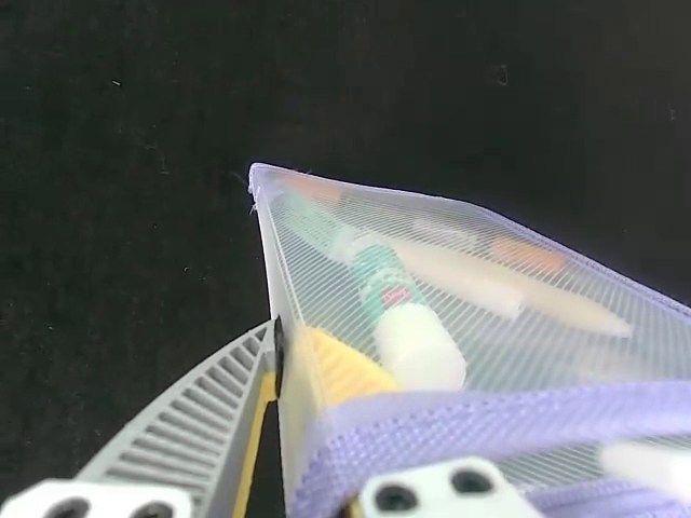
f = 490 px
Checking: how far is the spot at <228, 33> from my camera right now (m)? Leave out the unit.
0.314
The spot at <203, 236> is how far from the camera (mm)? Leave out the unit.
297
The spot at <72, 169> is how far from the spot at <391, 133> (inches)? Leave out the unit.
7.8
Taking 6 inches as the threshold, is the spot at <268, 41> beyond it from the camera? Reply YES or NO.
YES
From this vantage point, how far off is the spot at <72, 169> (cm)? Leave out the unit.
28.3
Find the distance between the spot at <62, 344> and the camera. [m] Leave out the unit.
0.275
